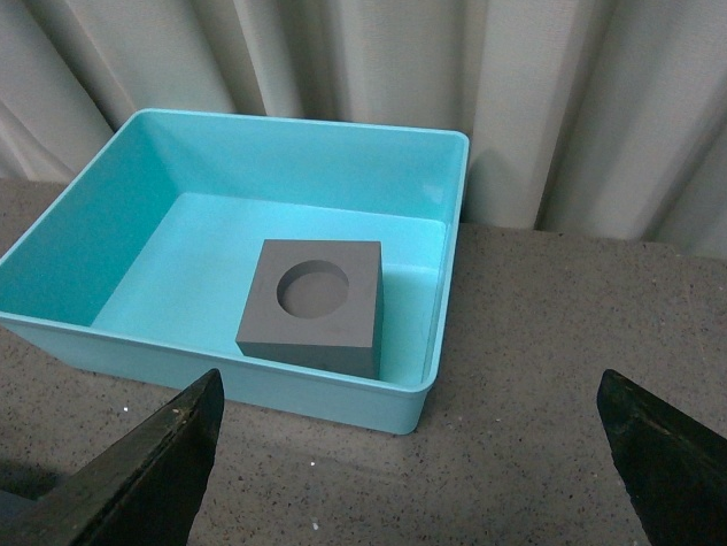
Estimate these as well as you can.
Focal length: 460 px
### How distant is the surface at (302, 353) from the surface at (652, 148)? In centimeters, please.
31.7

### Given the surface at (302, 353) and the surface at (654, 198), return the one closer to the camera.
surface at (302, 353)

### nearer the camera? the surface at (652, 148) or the surface at (414, 525)
surface at (414, 525)

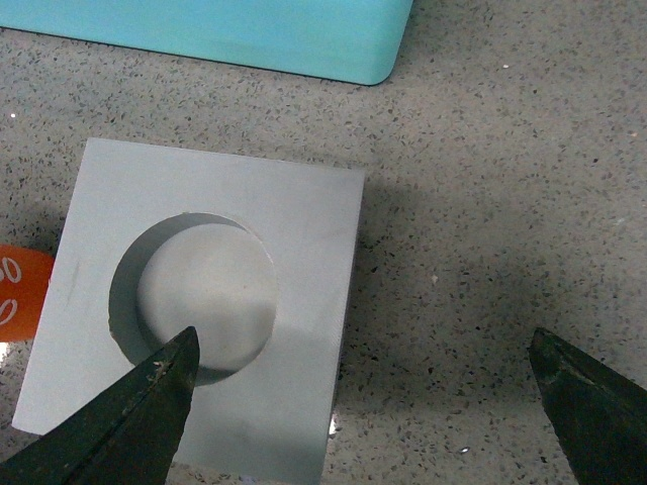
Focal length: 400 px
### How distant is the surface at (288, 183) from the surface at (133, 419)? In centimeters, please.
7.4

### Given the surface at (91, 50) and the surface at (297, 213), return the one closer to the camera.
surface at (297, 213)

### nearer the camera? the surface at (94, 350) or the surface at (133, 419)
surface at (133, 419)

